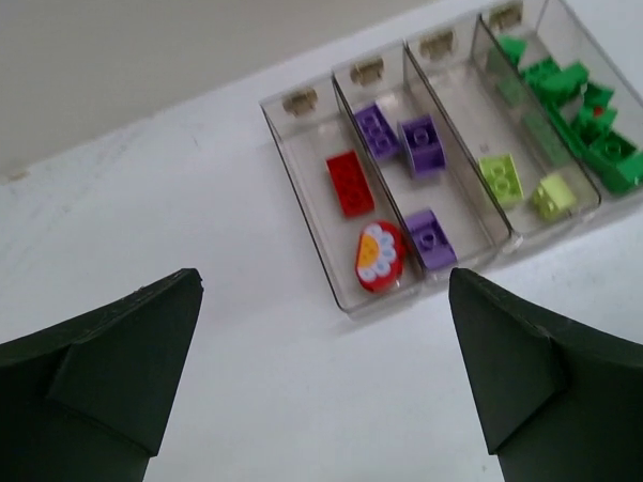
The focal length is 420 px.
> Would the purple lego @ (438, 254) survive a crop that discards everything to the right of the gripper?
no
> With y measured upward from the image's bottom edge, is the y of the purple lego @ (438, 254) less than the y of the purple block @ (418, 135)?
yes
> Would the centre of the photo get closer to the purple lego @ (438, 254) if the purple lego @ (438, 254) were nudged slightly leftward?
yes
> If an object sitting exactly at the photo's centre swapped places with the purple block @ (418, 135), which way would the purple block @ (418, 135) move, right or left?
left
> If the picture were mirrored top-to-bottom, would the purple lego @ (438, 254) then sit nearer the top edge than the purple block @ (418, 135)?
yes
